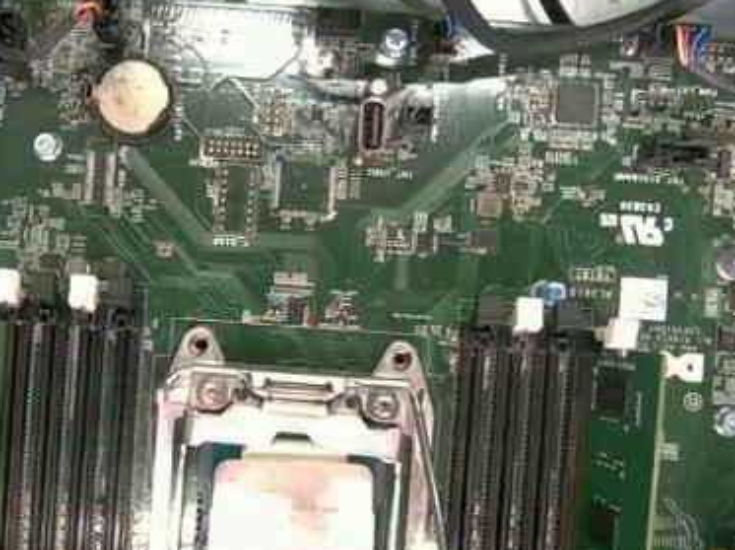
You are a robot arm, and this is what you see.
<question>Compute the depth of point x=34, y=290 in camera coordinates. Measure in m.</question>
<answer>0.191</answer>
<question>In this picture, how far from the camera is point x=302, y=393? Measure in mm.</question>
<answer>209</answer>
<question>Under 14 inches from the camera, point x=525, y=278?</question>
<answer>Yes.</answer>
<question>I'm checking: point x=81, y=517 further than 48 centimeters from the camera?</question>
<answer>No.</answer>
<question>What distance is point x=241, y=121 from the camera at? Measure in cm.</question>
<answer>21.7</answer>
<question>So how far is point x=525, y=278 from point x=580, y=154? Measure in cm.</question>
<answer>3.8</answer>
